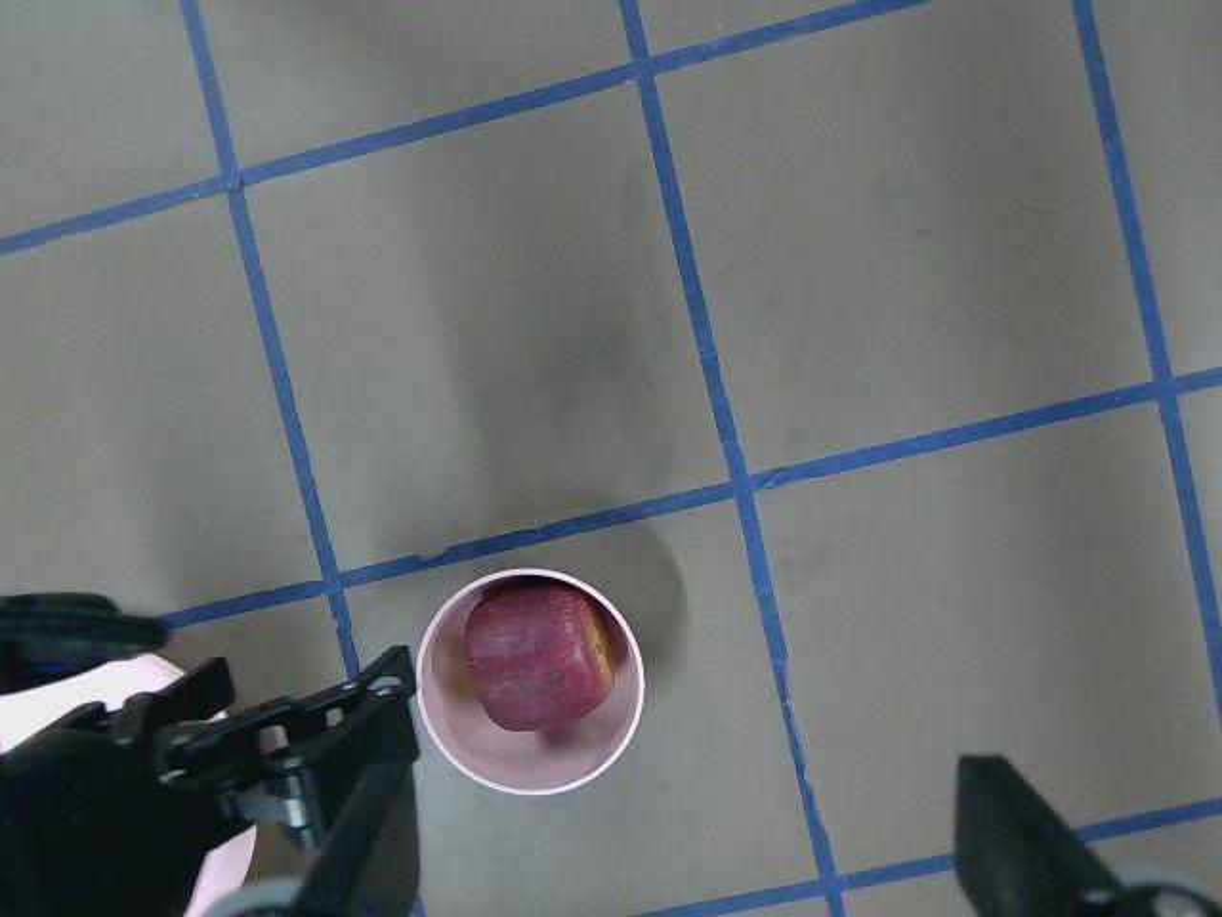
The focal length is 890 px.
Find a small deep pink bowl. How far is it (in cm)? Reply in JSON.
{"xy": [545, 763], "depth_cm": 47.8}
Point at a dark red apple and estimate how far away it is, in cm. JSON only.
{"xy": [537, 635], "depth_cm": 43.8}
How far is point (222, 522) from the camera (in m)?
0.519
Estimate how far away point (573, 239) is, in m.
0.494
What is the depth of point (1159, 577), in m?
0.487
